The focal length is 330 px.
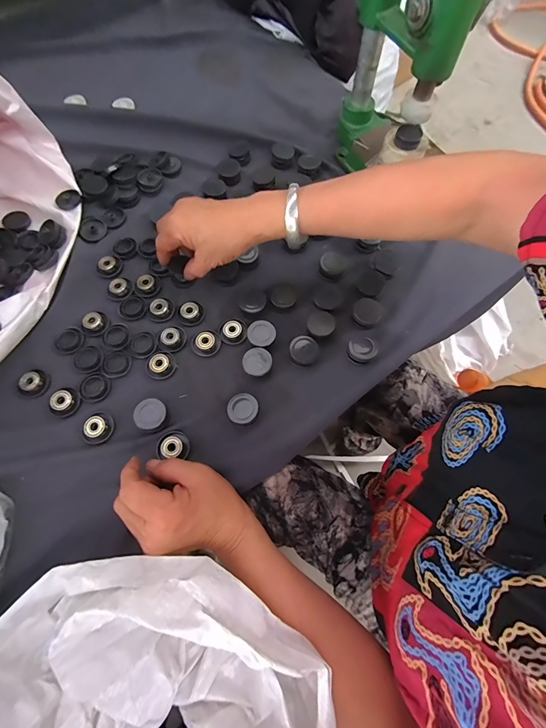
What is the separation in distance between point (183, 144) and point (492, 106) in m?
1.415

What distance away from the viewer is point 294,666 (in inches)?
9.57

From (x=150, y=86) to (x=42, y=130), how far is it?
248 millimetres

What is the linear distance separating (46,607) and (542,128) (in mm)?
1885

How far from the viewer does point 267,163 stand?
0.495m

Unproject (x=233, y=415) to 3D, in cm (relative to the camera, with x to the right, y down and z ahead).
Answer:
(-4.1, 5.3, 33.9)

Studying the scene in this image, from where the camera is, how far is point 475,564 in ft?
0.714

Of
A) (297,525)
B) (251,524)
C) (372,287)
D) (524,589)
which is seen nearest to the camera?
(524,589)

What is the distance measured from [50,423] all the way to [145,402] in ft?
0.354

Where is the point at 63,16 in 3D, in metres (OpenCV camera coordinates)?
(-0.422, -0.699, 0.659)

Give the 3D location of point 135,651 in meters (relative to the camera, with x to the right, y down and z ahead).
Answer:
(-0.101, 0.213, 0.242)

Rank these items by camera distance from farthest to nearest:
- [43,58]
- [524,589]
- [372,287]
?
1. [43,58]
2. [372,287]
3. [524,589]

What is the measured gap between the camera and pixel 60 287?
16.18 inches

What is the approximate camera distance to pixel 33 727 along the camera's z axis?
21.3 centimetres

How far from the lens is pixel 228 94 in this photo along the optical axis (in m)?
0.555

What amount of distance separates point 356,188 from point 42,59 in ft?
2.429

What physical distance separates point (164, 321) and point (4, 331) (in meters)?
0.161

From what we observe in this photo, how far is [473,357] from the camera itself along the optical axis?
830mm

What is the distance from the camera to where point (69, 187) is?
451 mm

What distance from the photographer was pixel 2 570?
0.298 meters

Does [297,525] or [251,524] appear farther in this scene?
[297,525]

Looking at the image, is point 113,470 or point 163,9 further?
point 163,9

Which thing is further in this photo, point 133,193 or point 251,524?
point 133,193
